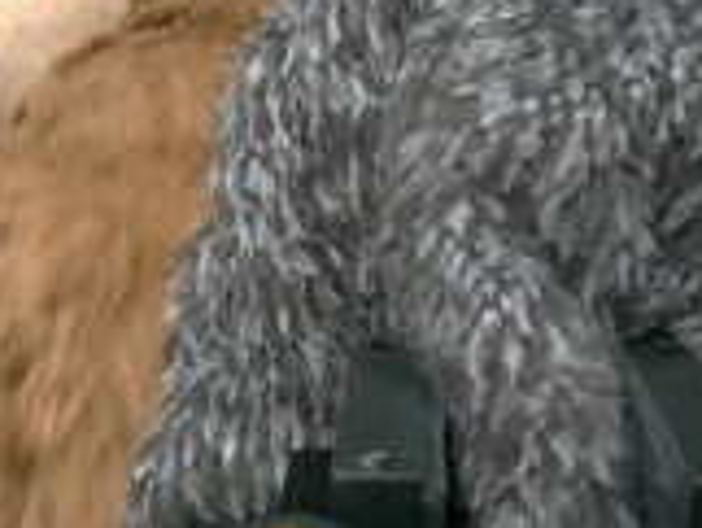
Camera distance of the spot at pixel x=50, y=172?
a. 61.1 cm
b. 34.3 cm
c. 19.2 cm
d. 10.8 cm
c.

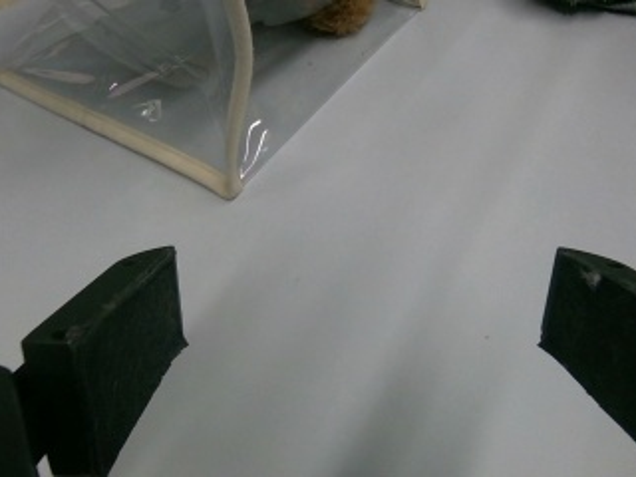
Camera distance of the spot at pixel x=354, y=315?
a. 19.6 cm
b. 9.2 cm
c. 90.1 cm
d. 42.0 cm
a.

